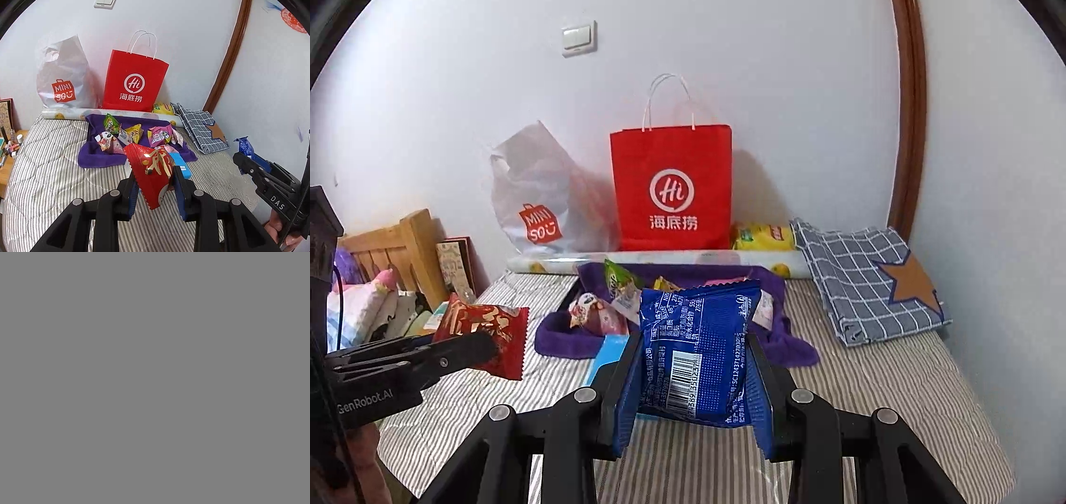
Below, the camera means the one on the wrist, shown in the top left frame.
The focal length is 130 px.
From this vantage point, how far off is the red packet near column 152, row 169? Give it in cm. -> around 9.4 cm
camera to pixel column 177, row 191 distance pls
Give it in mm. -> around 89 mm
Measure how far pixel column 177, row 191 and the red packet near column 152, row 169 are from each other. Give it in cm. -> around 2.7 cm
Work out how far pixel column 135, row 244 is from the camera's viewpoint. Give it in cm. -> around 16.1 cm
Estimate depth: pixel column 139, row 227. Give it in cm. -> around 19.6 cm
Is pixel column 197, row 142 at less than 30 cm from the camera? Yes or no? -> no
